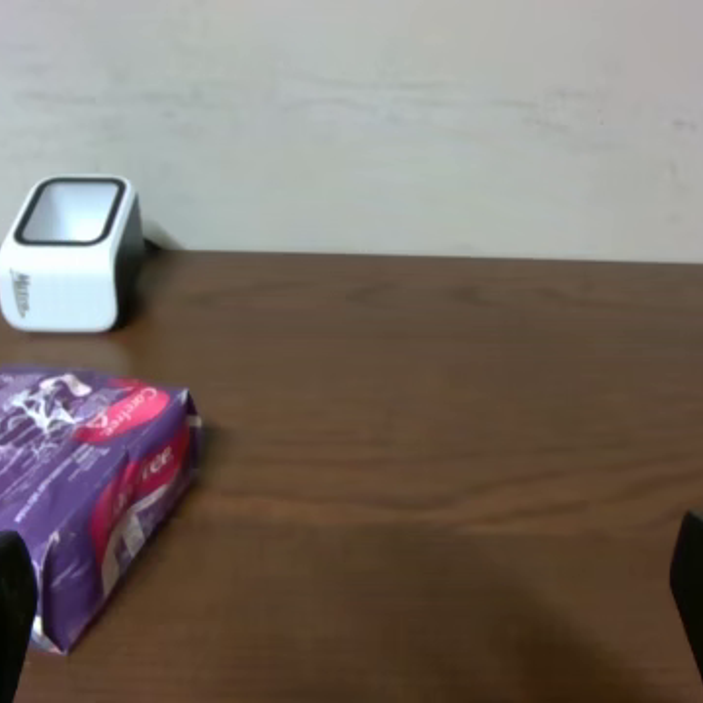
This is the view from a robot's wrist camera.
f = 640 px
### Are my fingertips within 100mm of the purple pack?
No.

